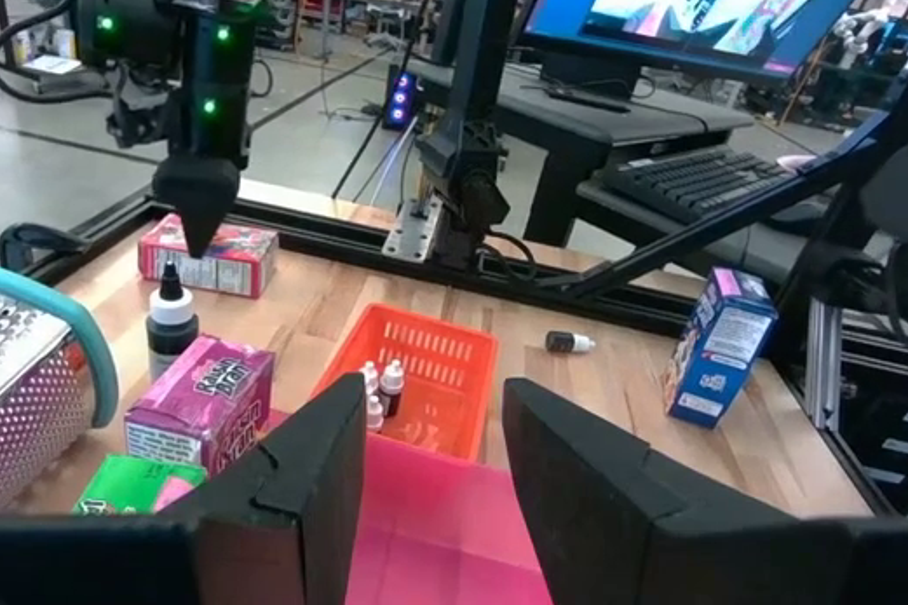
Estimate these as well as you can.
Prompt: Would a ruler show the label at (741, 328) as wider than 7 centimetres? Reply YES or NO.
Response: NO

